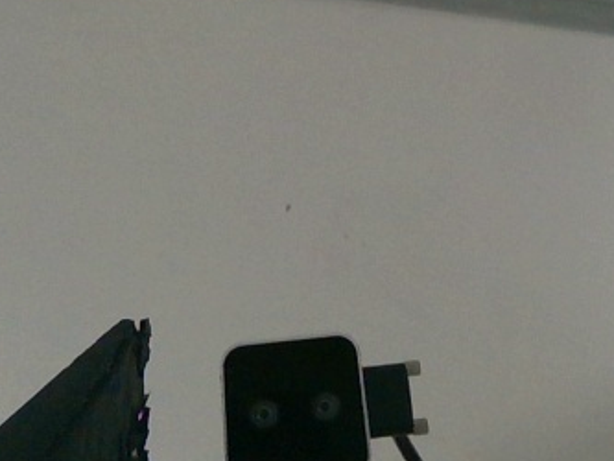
[request] I want to know how far the spot at (72, 377) is from the camera.
[reply] about 0.09 m
[request] I want to know how far the spot at (600, 115) is from the camera.
[reply] about 0.75 m
[request] I want to know how far the spot at (402, 130) is from the camera.
[reply] about 0.77 m
[request] I want to know how far the spot at (262, 102) is from the camera.
[reply] about 0.78 m
[request] I want to know how far the spot at (330, 91) is from the camera.
[reply] about 0.77 m
